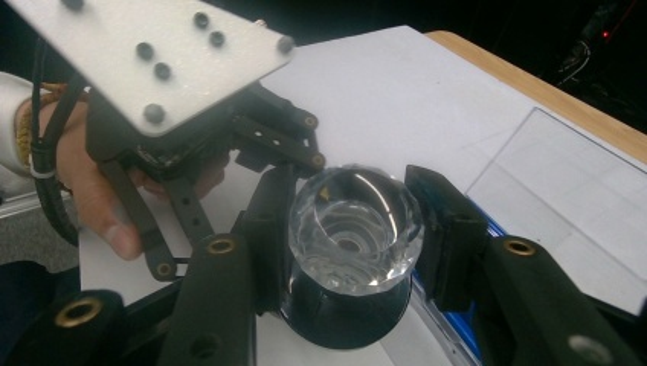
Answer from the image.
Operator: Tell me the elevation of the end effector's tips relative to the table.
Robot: 128 millimeters.
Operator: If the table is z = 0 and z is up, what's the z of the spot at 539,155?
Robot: 67 millimeters.
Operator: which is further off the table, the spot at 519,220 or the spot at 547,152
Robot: The spot at 547,152.
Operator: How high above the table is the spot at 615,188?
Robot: 74 millimeters.
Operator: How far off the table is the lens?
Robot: 214 millimeters.
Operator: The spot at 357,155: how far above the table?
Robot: 0 millimeters.
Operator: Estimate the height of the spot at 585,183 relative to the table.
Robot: 67 millimeters.
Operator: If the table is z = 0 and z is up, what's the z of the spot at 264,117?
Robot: 109 millimeters.
